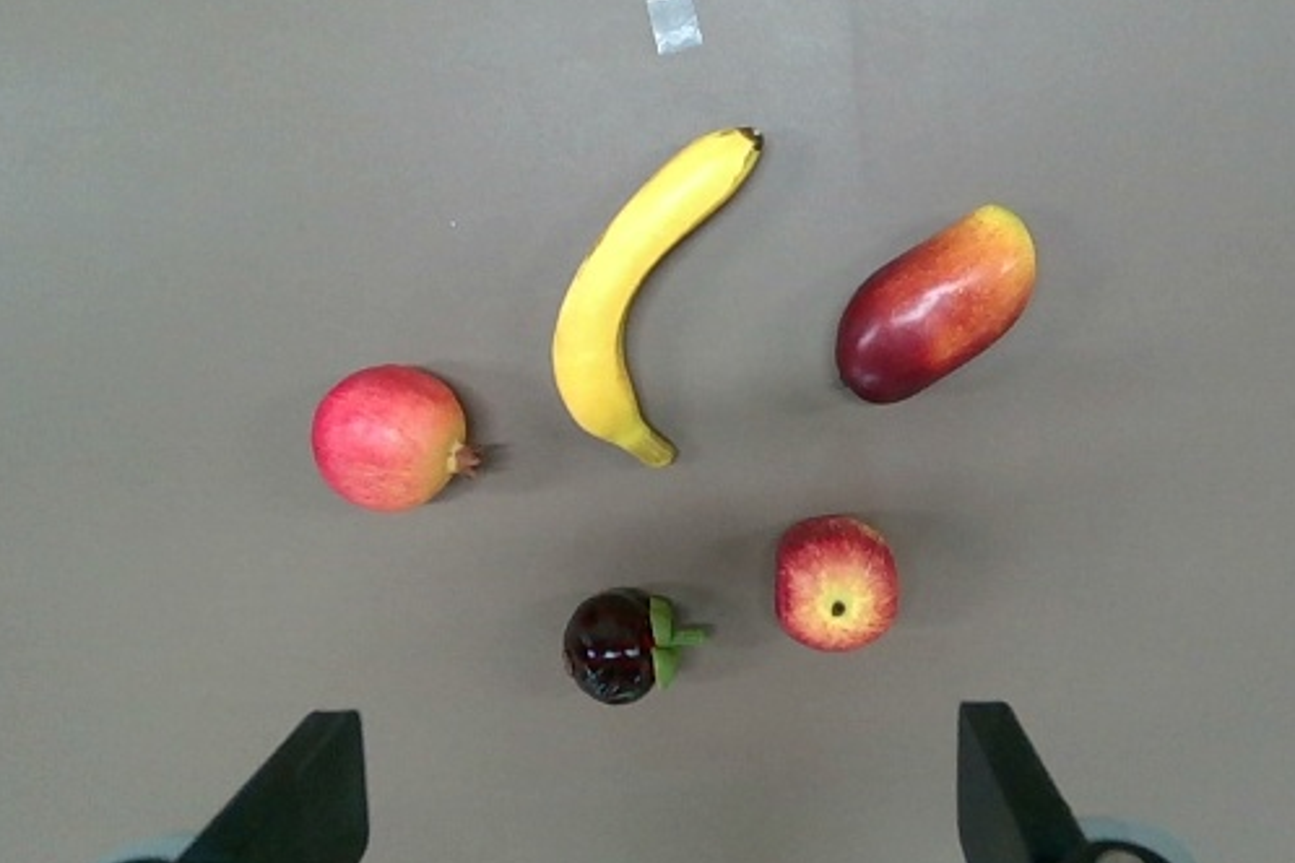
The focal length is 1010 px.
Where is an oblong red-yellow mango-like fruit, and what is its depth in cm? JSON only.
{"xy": [940, 305], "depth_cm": 49.0}
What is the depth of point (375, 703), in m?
0.609
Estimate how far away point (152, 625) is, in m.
0.606
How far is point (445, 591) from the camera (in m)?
0.594
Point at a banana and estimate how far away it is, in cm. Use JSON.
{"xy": [708, 170], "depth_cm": 51.3}
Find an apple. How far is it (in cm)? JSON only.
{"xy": [836, 570], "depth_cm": 52.0}
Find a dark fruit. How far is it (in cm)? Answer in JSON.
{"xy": [622, 638], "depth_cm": 54.6}
